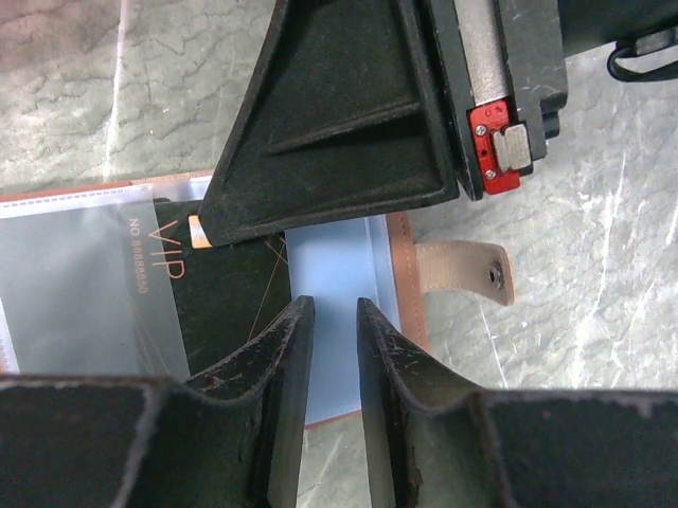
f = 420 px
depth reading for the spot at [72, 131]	0.139 metres
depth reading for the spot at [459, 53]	0.083 metres
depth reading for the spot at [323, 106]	0.111 metres
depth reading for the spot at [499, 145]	0.086 metres
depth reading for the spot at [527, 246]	0.196 metres
